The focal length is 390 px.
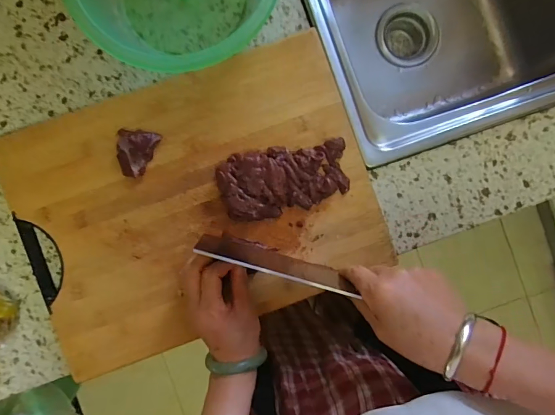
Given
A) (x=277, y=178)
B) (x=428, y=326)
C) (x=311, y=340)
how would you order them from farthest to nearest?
1. (x=311, y=340)
2. (x=277, y=178)
3. (x=428, y=326)

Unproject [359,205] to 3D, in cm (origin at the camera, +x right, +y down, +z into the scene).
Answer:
(9.5, -0.3, 44.8)

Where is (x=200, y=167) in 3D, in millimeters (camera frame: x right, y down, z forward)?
(-89, -46, 444)

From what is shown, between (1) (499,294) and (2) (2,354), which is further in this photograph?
(1) (499,294)

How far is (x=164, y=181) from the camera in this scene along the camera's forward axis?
441 mm

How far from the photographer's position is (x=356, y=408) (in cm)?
36.7

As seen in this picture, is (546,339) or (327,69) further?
(546,339)

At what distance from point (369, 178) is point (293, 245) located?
4.87 inches

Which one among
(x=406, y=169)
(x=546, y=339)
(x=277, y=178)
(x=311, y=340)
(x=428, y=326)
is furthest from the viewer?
(x=546, y=339)

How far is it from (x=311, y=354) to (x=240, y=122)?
0.335m

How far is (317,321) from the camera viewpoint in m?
0.682

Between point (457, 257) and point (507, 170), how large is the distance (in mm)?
884

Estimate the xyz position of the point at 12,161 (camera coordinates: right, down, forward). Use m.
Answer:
(-0.298, -0.052, 0.432)

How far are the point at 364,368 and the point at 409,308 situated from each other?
0.453ft

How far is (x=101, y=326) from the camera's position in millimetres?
439

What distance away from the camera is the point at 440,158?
47.4 centimetres

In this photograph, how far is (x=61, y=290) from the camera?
437mm

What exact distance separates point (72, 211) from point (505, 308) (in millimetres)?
1326

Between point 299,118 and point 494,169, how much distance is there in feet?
0.828

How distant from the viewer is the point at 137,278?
444 millimetres

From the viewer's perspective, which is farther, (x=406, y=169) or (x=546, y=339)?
(x=546, y=339)

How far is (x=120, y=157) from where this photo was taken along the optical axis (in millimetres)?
426

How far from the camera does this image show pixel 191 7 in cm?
46.6
